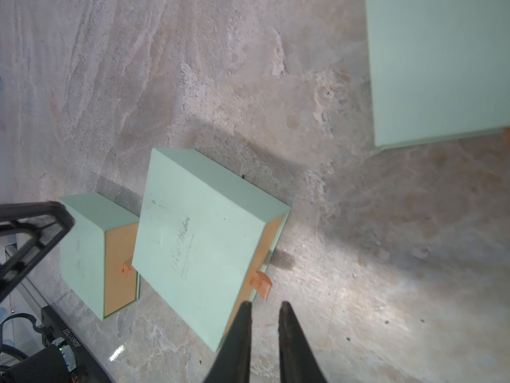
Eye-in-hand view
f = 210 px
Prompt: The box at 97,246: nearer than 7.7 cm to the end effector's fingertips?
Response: No

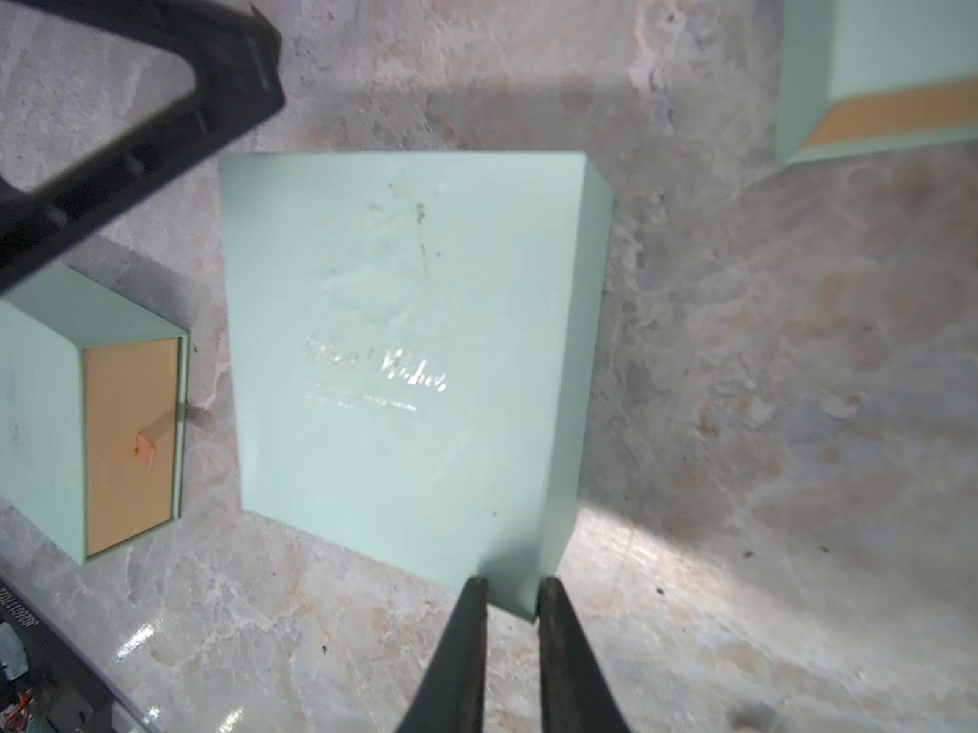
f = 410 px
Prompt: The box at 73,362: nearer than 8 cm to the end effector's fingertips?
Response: No

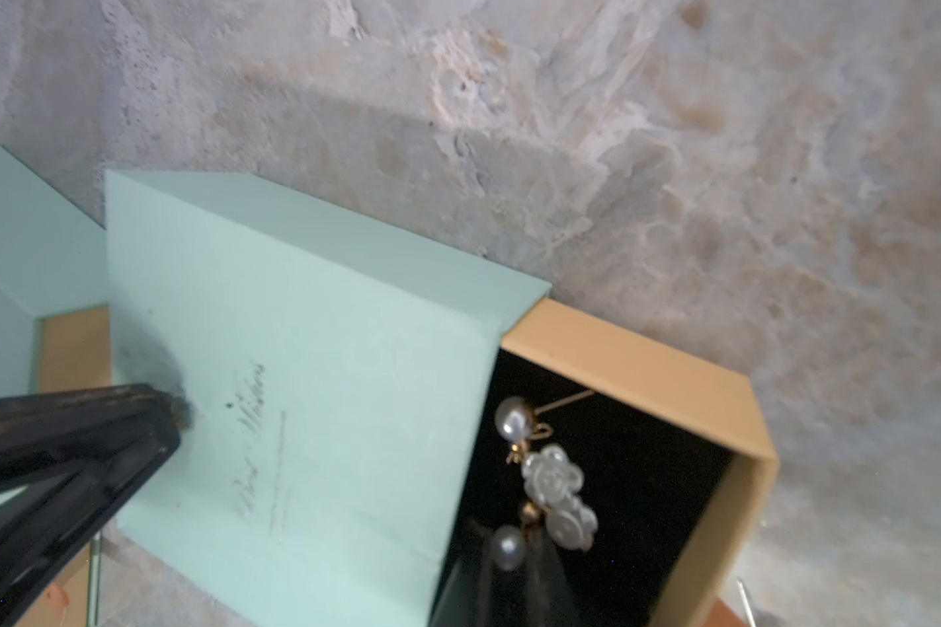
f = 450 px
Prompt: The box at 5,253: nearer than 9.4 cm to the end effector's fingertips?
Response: No

